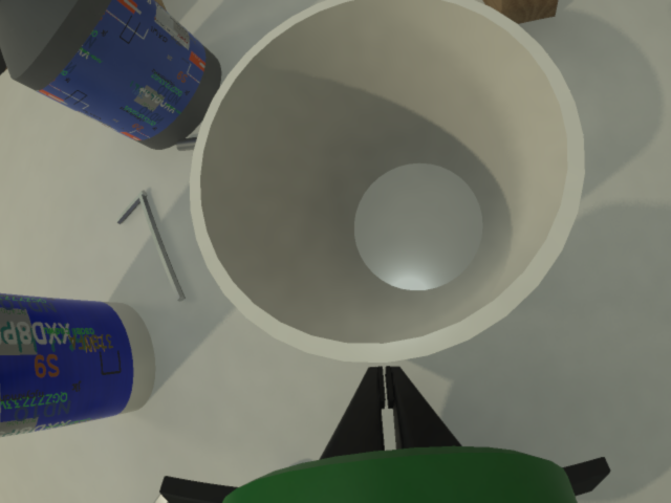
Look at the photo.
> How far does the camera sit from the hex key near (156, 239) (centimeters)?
I'd estimate 17.1 cm.
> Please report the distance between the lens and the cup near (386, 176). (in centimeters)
Around 13.5 cm.
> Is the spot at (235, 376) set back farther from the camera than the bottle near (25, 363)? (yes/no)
Yes.
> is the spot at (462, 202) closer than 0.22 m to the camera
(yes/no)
Yes.
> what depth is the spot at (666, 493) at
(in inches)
I'd estimate 3.2 in.
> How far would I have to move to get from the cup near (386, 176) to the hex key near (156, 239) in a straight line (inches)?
Somewhere around 4.6 in.
